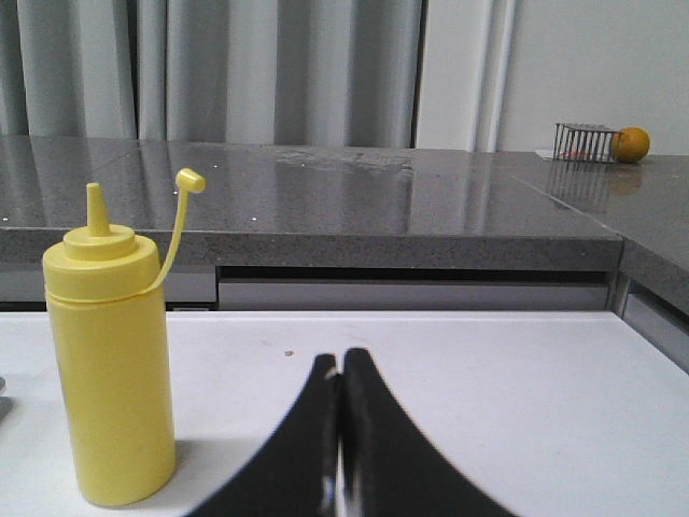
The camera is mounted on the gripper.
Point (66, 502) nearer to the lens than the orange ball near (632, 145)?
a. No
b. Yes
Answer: b.
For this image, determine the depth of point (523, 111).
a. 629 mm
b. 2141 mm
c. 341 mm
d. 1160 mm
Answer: d.
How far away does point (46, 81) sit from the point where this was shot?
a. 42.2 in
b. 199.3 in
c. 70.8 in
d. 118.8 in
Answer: a.
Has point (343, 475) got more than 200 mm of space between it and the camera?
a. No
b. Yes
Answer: a.
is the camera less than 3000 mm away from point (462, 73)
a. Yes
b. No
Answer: a.
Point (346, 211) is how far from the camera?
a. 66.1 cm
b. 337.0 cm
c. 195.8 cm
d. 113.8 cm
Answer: a.
